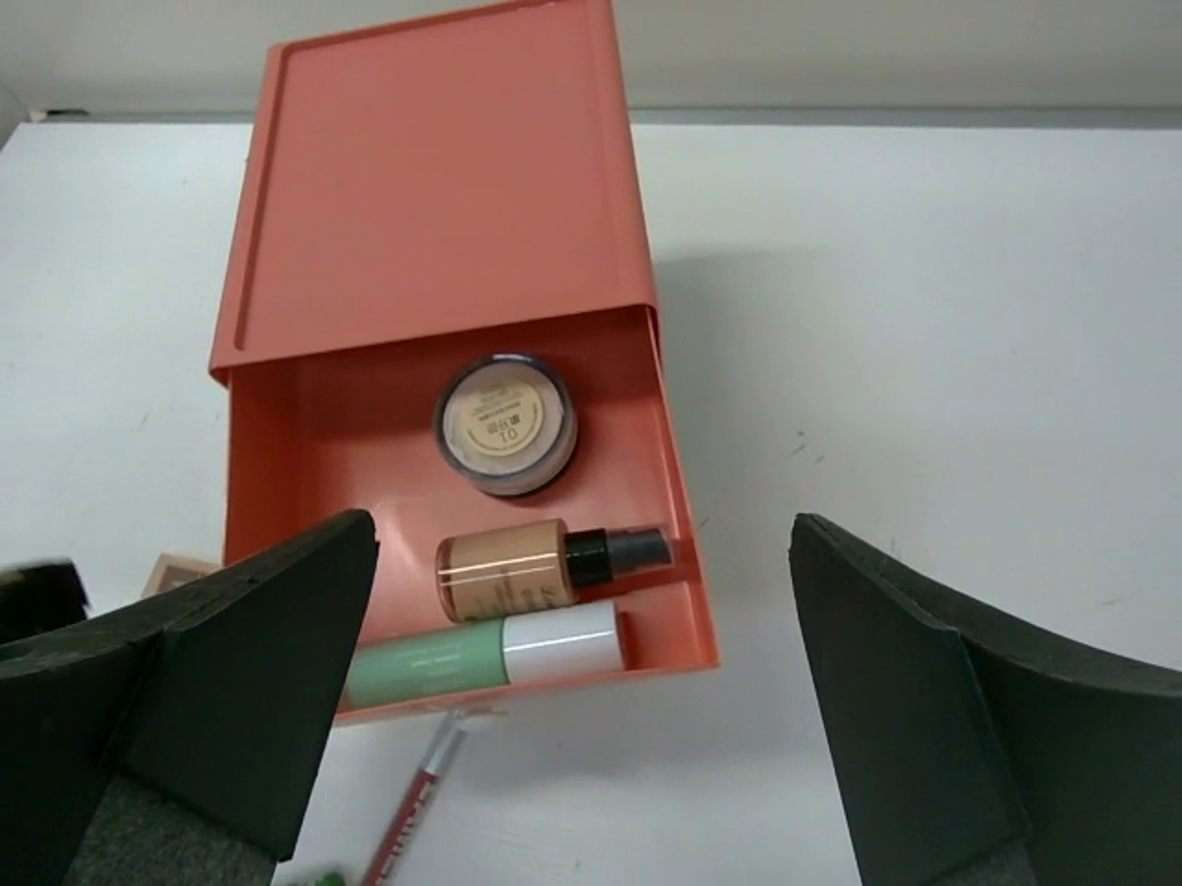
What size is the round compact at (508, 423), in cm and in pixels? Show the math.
Real size ≈ 6.4 cm
Endpoints: (455, 379), (562, 468)
Size in the image = sqrt((562 - 455)^2 + (468 - 379)^2) = 139 px
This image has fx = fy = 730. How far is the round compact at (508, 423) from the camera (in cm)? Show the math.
Distance from the camera = focal length * real size / size in the image = 730 * 6.4 / 139 = 33.6 cm
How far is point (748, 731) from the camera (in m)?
0.41
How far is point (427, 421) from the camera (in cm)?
34.6
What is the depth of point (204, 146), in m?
0.69
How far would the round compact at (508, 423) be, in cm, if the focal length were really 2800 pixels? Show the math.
Distance from the camera = focal length * real size / size in the image = 2800 * 6.4 / 139 = 128.9 cm
